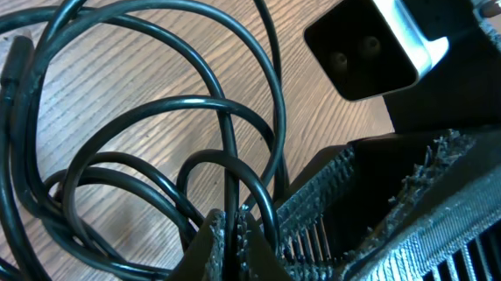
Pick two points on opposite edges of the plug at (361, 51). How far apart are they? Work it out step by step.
True span ≈ 4.1 cm
Opposite edges: (326, 75), (411, 19)
Apparent span = √((411 − 326)² + (75 − 19)²) = 102 px
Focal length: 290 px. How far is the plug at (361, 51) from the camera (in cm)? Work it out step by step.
Distance from the camera = focal length × true span / apparent span = 290 × 4.1 / 102 = 11.7 cm
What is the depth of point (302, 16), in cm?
45.3
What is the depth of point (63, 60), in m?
0.25
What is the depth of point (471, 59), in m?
0.10
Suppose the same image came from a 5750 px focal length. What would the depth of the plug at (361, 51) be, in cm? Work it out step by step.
Distance from the camera = focal length × true span / apparent span = 5750 × 4.1 / 102 = 231.1 cm
